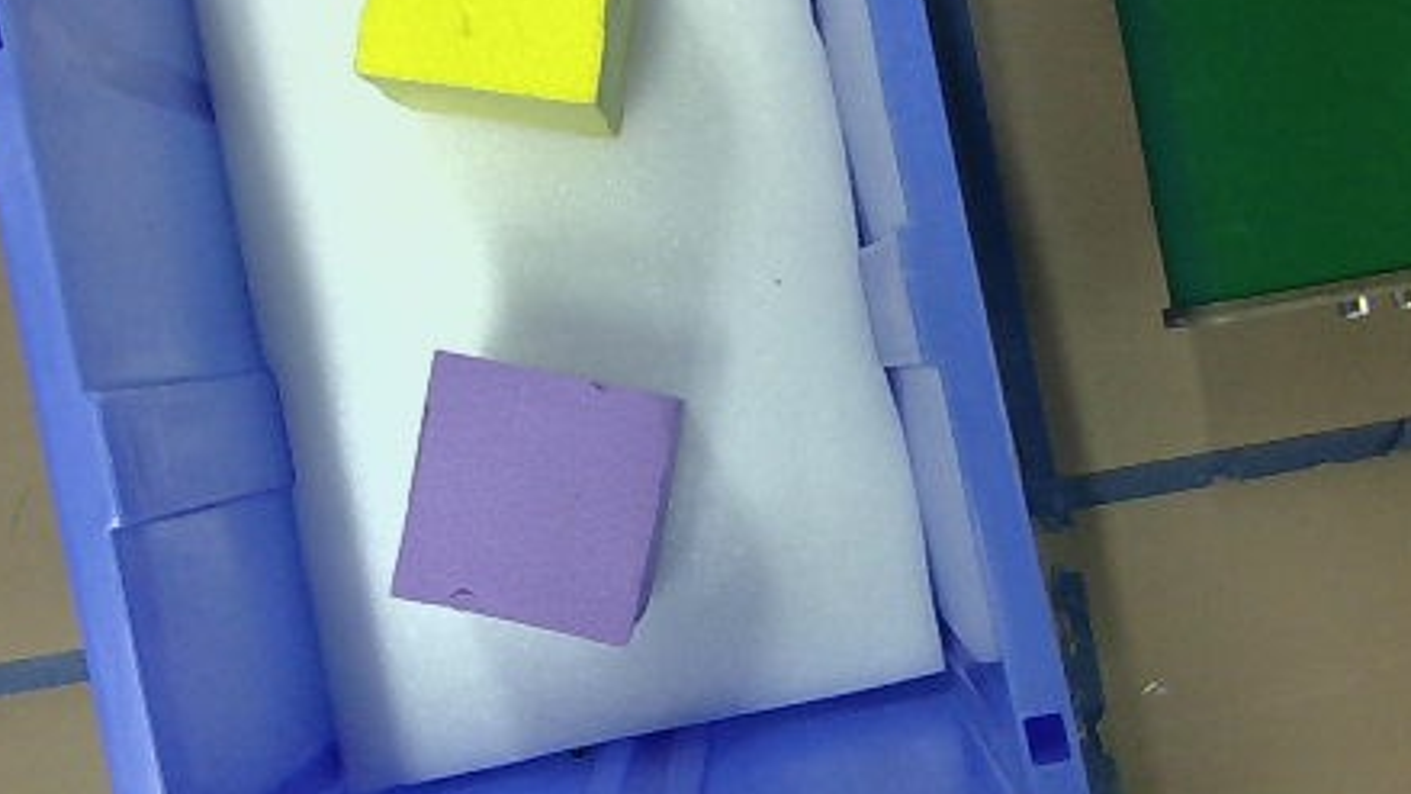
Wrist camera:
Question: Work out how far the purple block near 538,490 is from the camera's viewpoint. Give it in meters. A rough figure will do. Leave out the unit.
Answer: 0.36

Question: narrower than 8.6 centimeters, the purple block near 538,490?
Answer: yes

